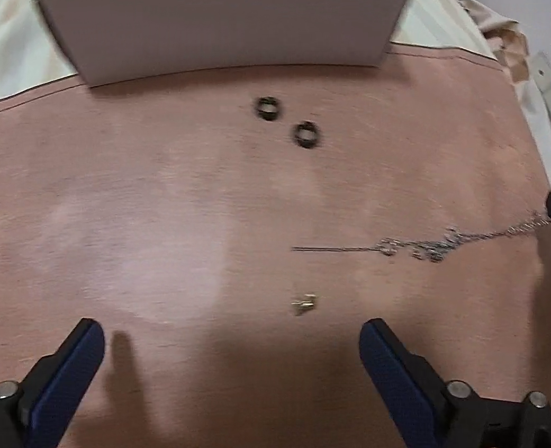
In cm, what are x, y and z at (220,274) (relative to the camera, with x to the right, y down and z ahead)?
(-2.2, 2.1, 13.1)

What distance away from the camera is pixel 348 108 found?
0.17 metres

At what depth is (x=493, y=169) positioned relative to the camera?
0.17 m

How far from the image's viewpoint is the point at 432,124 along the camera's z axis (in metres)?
0.17

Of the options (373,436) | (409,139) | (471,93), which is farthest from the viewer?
(471,93)

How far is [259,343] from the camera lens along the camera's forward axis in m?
0.12

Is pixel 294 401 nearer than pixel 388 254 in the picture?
Yes

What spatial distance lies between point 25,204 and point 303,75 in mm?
166

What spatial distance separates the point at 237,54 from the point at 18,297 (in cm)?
16.8

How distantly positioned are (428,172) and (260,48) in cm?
11.0

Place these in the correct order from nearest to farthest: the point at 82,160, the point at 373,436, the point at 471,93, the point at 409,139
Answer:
1. the point at 373,436
2. the point at 82,160
3. the point at 409,139
4. the point at 471,93

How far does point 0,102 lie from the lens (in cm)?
14.5

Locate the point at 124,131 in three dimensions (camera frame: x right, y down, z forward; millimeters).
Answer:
(-75, -48, 147)

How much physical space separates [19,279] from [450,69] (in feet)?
0.96

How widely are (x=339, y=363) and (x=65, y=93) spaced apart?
203 mm

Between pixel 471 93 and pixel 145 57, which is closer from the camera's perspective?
pixel 145 57

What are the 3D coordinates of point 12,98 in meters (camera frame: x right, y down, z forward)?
(-0.166, -0.084, 0.147)

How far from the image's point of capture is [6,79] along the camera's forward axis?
0.15m

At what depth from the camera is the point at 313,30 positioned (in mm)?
147

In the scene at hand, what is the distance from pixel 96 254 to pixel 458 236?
0.572ft

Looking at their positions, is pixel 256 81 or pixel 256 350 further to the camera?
pixel 256 81

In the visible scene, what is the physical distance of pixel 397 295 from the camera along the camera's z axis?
13.6 cm

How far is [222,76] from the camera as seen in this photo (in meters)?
0.16
